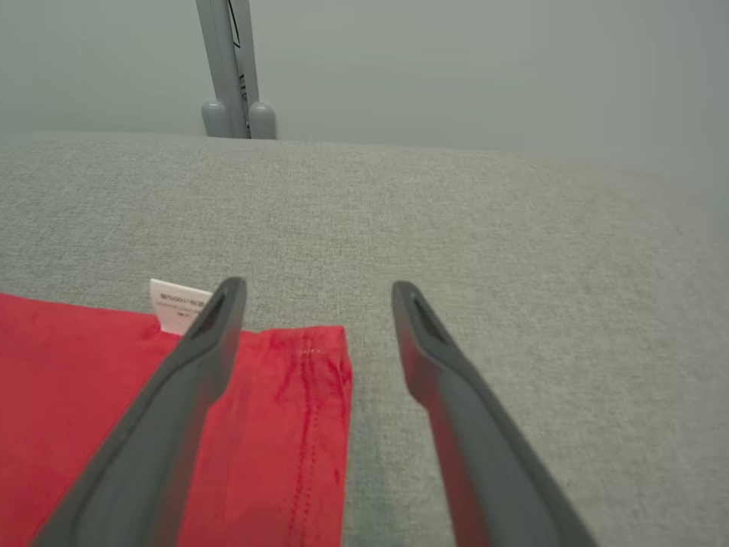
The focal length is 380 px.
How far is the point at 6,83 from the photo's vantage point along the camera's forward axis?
18.27 inches

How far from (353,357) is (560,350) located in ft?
0.322

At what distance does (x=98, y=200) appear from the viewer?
206mm

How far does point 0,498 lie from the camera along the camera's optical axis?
4.30 inches

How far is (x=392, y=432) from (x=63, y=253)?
187 millimetres

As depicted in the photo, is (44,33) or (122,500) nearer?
(122,500)

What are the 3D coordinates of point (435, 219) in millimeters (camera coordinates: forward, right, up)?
(230, 42, 33)

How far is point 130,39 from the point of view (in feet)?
1.417

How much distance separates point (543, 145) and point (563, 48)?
136 millimetres

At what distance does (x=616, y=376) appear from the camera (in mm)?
180

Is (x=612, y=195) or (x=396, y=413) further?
(x=612, y=195)

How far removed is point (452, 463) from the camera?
2.76 inches

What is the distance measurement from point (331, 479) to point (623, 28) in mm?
562

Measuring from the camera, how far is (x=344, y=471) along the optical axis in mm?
135

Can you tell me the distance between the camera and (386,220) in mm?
224

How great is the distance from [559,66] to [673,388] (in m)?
0.439

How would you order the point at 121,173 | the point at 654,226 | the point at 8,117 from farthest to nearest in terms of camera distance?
1. the point at 8,117
2. the point at 654,226
3. the point at 121,173

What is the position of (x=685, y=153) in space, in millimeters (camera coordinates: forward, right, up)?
(567, 463, 174)

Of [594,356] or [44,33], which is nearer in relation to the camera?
[594,356]

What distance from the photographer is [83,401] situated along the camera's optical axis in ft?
0.435

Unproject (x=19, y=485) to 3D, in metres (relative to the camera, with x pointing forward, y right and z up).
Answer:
(0.113, -0.121, -0.075)

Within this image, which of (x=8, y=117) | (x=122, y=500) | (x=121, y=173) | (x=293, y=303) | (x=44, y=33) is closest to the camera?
(x=122, y=500)

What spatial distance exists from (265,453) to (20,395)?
102mm
